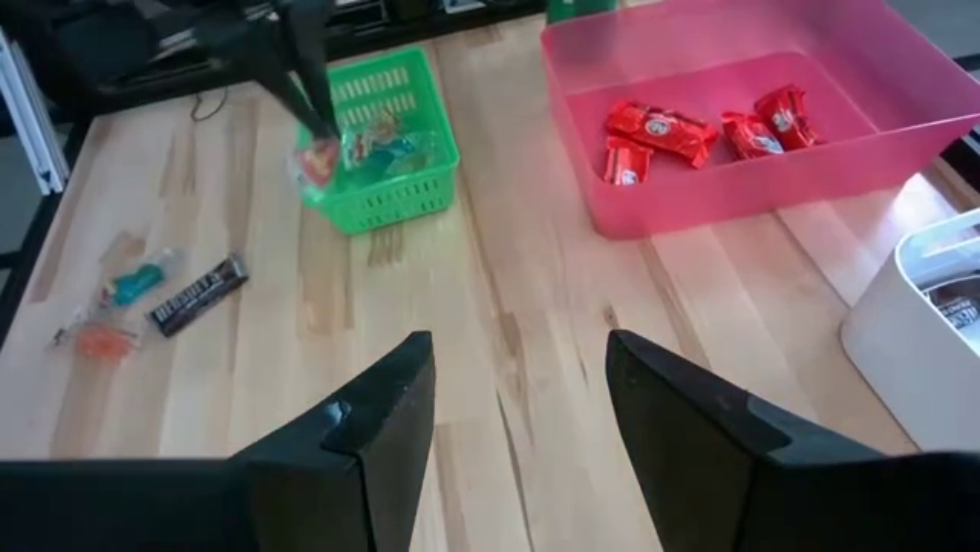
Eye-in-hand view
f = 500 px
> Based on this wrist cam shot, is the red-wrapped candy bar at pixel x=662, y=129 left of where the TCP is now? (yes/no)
no
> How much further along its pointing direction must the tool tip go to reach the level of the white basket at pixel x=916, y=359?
Approx. 11.6 centimeters.
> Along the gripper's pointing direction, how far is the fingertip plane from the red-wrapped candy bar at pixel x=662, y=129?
About 30.9 centimeters, forward only.
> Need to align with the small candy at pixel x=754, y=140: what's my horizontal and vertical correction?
The offset is 19.0 centimeters right and 1.8 centimeters up.
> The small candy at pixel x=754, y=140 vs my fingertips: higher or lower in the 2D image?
In the 2D image, the small candy at pixel x=754, y=140 appears higher than the fingertips.
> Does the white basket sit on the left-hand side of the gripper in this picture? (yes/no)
no
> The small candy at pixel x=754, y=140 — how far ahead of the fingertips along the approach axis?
Close to 28.8 centimeters.
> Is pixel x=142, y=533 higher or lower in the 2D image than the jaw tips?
In the 2D image, pixel x=142, y=533 appears lower than the jaw tips.
